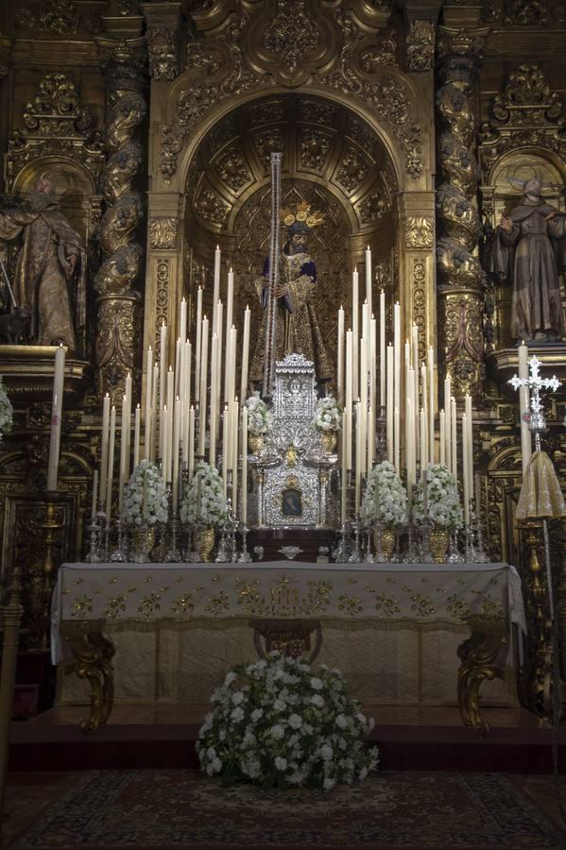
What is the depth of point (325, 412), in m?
8.469
